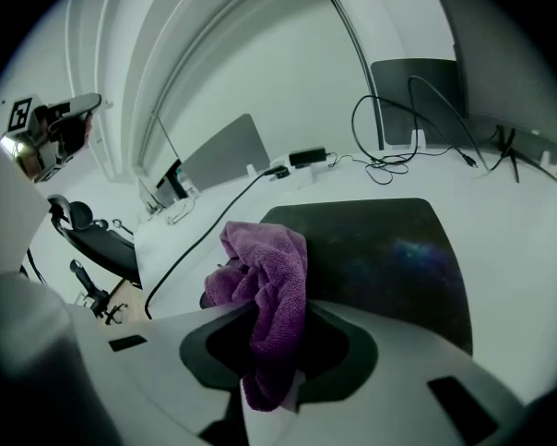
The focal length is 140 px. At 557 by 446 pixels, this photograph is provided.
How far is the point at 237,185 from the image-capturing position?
2.008ft

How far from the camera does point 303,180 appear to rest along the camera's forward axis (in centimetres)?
30.7

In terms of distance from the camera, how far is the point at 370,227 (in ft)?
0.456

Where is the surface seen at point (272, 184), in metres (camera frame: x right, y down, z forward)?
(-0.018, -0.119, 0.420)

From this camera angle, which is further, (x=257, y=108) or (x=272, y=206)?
(x=257, y=108)

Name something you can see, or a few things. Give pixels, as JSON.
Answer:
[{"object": "cloth", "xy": [264, 281]}]

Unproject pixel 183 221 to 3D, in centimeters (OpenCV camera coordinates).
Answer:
(-40.1, -0.9, 52.2)

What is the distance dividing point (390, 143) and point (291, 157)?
0.992ft

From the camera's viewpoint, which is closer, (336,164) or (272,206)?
(272,206)

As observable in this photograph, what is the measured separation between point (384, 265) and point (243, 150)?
63.3 centimetres

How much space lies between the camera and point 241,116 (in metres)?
0.466

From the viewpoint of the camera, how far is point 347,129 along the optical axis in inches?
21.62

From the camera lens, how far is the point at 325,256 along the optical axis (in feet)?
0.440

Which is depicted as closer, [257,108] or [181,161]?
[257,108]

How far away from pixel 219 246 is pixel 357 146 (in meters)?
0.723

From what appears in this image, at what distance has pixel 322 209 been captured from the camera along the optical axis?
20.1cm

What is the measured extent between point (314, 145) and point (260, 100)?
0.391 meters

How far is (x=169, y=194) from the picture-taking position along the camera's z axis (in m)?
1.250
